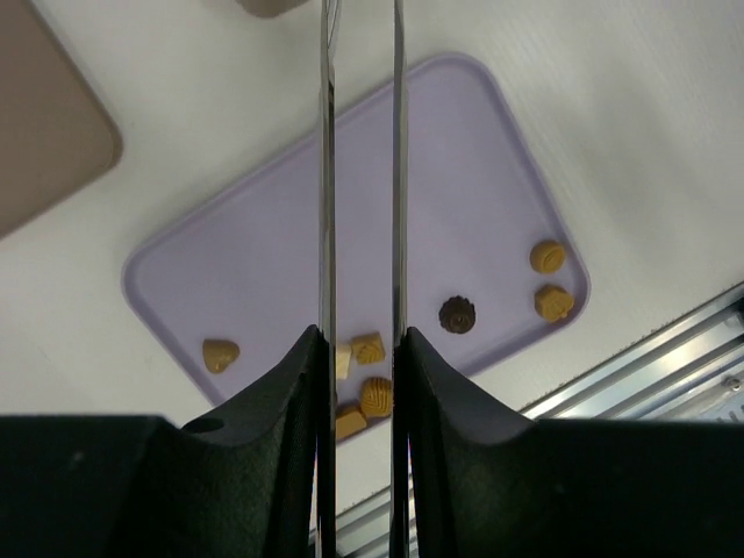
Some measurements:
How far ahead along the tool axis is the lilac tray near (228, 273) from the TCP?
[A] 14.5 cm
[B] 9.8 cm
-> A
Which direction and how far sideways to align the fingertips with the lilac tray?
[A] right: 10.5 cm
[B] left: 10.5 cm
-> B
